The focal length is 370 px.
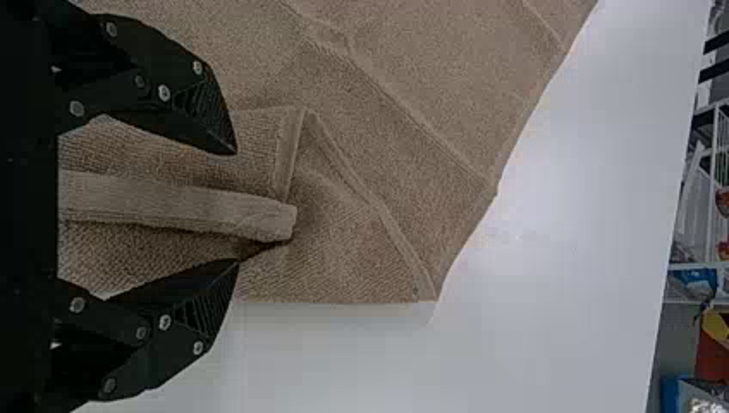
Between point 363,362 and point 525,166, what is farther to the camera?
point 525,166

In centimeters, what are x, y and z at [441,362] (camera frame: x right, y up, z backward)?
(4.8, -10.5, -24.9)

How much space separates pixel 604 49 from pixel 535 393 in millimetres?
364

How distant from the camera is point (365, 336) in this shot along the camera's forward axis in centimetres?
23.2

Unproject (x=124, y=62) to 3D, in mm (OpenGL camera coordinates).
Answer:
(-82, 47, -123)

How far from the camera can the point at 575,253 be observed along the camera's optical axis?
322 millimetres

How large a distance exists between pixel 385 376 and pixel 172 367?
0.135 m

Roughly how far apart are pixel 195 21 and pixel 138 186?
107 mm

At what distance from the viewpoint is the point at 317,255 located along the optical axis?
0.710 ft

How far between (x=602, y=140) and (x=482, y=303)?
22.7cm

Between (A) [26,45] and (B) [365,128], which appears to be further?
(B) [365,128]

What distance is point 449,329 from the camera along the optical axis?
10.13 inches

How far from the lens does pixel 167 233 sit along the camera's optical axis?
21.1cm

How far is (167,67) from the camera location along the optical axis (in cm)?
13.9

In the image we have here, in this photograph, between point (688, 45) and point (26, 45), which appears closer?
point (26, 45)

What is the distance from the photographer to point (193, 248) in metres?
0.211

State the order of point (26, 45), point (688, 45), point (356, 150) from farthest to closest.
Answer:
1. point (688, 45)
2. point (356, 150)
3. point (26, 45)

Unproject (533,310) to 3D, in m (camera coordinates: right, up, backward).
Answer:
(0.128, -0.083, -0.290)

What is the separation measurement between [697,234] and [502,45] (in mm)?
1530

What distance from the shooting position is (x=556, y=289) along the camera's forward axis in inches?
12.00

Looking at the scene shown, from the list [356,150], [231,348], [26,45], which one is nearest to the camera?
[26,45]

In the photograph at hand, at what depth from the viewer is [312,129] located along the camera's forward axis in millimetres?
239

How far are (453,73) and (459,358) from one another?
0.220 metres
